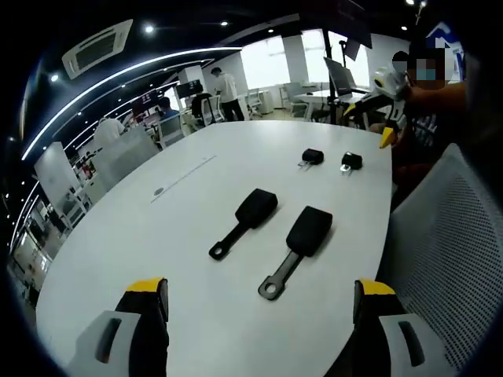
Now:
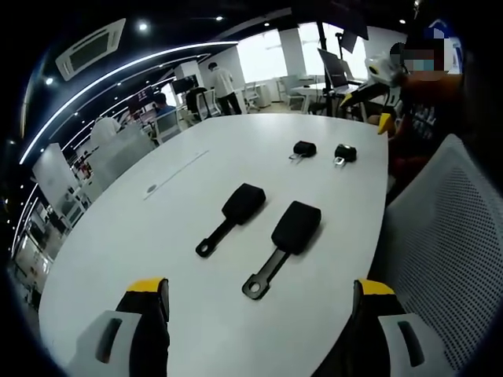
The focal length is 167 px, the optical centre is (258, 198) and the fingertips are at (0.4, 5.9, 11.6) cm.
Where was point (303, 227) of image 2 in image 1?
[316, 230]
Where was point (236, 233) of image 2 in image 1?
[249, 237]
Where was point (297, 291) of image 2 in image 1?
[311, 292]
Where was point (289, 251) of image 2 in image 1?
[302, 254]
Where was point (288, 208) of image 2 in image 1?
[302, 212]
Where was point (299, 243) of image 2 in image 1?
[313, 245]
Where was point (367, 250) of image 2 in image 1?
[374, 254]
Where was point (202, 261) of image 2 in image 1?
[215, 264]
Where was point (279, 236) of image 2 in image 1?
[293, 239]
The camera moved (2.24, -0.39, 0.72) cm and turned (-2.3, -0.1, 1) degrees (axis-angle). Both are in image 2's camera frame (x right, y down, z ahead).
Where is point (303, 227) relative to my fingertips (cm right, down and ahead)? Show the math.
Same point in image 1: (316, 230)
Lens distortion: too large to triangulate
Estimated depth ≈ 21.7 cm
Right of the camera ≈ 6.0 cm
Down from the camera ≈ 3.9 cm
Offset = (right, down, depth) - fingertips = (6.0, 3.9, 21.7) - (0.4, 5.9, 11.6) = (5.6, -2.0, 10.1) cm
Would the fingertips close on that exact spot? no
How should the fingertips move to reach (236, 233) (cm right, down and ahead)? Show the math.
Same point in image 1: (249, 237)
Lens distortion: small
With the camera's turn undone = (249, 237) rotated by (2.3, 0.1, -1) degrees = (250, 230)
Parallax in x = 250 - 236 = 14 px
Pixels from centre = 250 - 258 = -8 px
Depth = (focal length · move right - pixels from centre · move ahead) / parallax = (167 · 2.24 - (-8) · 0.72) / 14 = (374.08 - (-5.76)) / 14 = 379.84 / 14 = 27.1 cm
Right of the camera ≈ -3.7 cm
Down from the camera ≈ 5.8 cm
Offset = (right, down, depth) - fingertips = (-3.7, 5.8, 27.1) - (0.4, 5.9, 11.6) = (-4.1, -0.1, 15.5) cm
Would the fingertips close on that exact spot? no
